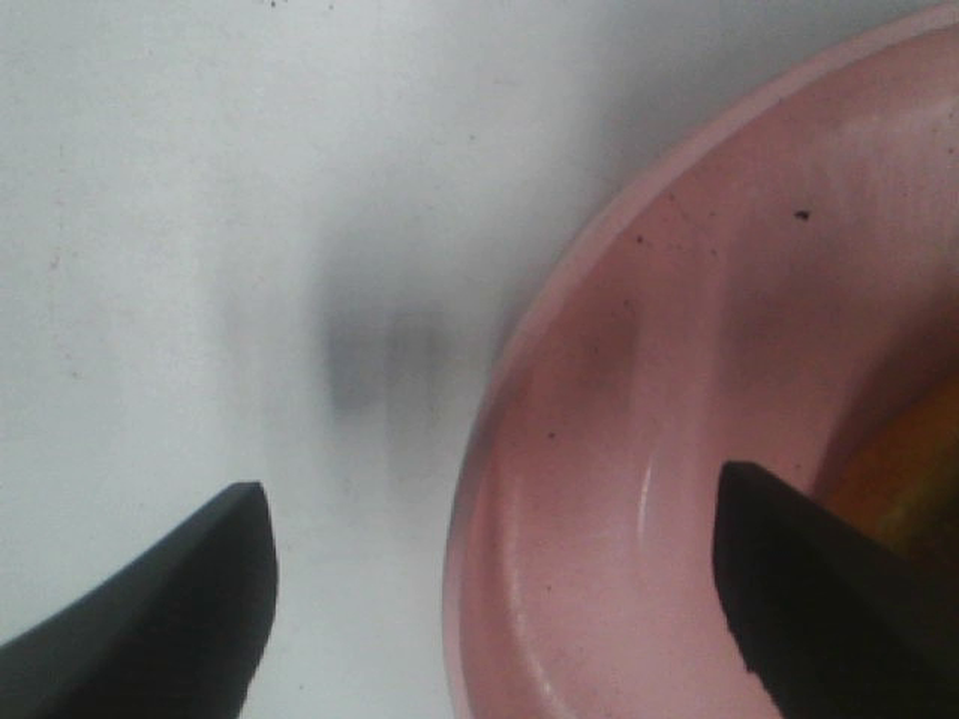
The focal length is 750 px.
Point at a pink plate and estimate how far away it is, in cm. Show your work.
Location: (630, 493)
Opposite edges: (551, 282), (862, 443)
Size in pixels = sqrt((862 - 551)^2 + (443 - 282)^2) = 350 px
Real size ≈ 7.2 cm
Depth = focal length * real size / size in pixels = 750 * 7.2 / 350 = 15.4 cm
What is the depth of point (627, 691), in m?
0.170
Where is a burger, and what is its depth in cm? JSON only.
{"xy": [917, 457], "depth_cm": 14.5}
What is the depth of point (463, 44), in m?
0.129
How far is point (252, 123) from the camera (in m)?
0.130
